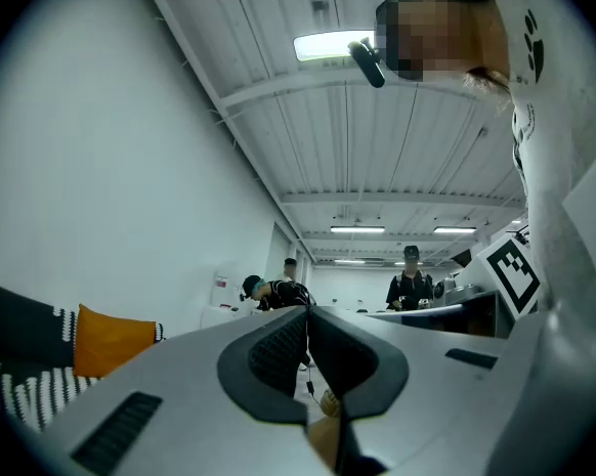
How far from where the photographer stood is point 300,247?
15.940 feet

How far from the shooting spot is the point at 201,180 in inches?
58.39

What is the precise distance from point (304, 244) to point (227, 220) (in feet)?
10.546

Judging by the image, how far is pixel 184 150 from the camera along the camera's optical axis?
1.231m

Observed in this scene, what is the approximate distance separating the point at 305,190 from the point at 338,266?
3.438 m

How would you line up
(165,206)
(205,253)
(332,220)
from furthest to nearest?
(332,220) → (205,253) → (165,206)

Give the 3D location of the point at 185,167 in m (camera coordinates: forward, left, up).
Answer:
(1.279, 1.110, 0.680)

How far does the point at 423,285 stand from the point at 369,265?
12.939 ft

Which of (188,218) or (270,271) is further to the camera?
(270,271)

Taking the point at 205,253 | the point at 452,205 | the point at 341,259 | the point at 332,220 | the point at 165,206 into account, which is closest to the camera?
the point at 165,206

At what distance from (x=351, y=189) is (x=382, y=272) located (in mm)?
3740

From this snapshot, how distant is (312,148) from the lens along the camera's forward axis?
2.062 m

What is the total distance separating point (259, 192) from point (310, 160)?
3.492 feet

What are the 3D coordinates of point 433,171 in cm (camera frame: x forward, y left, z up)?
(195.2, -225.9, 110.2)

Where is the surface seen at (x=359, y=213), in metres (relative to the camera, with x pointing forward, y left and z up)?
(3.482, -1.457, 0.577)

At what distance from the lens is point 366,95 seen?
1239 millimetres

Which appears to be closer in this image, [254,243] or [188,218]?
[188,218]

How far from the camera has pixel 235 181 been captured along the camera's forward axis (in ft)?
6.666

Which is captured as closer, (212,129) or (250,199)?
(212,129)

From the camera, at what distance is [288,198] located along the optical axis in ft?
10.167

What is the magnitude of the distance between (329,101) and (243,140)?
46.31 inches

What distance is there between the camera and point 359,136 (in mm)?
1750

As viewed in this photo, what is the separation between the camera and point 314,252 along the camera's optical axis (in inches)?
200.76
